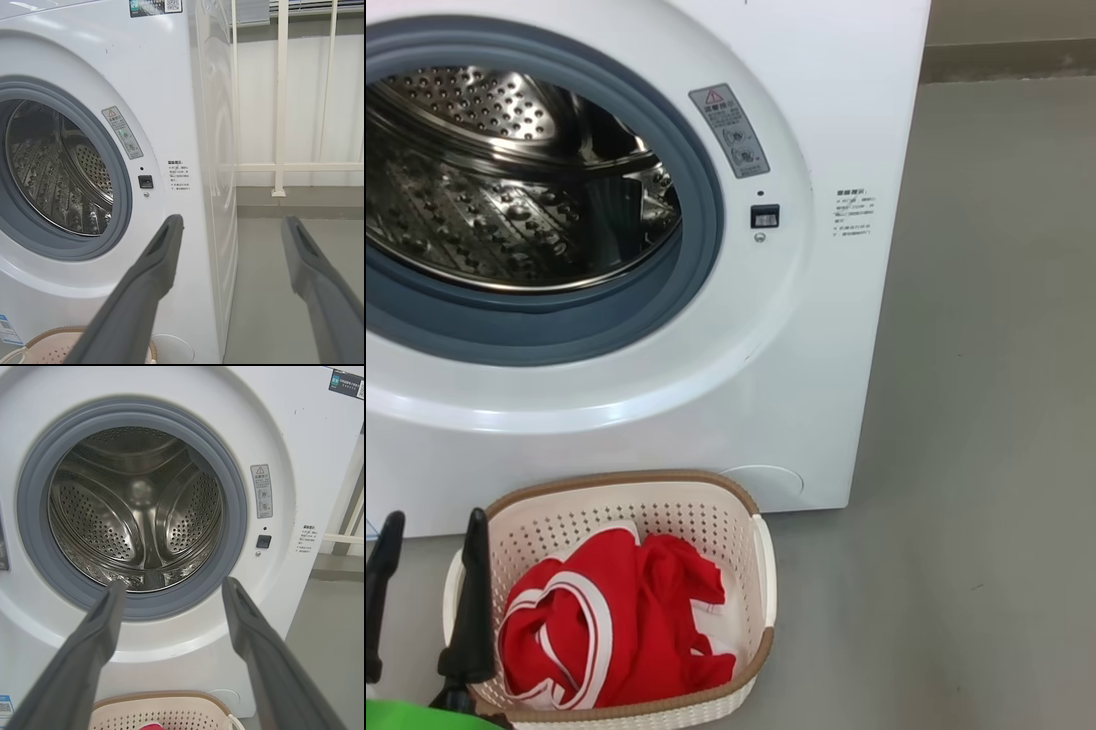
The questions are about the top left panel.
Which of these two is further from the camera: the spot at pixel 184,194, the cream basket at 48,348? the cream basket at 48,348
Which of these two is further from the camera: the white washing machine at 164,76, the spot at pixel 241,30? the spot at pixel 241,30
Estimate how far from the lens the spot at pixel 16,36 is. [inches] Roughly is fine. 16 in
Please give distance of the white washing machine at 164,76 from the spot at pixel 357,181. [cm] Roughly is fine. 136 cm
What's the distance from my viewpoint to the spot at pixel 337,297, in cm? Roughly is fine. 6 cm
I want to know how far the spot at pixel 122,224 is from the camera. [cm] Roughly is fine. 47 cm
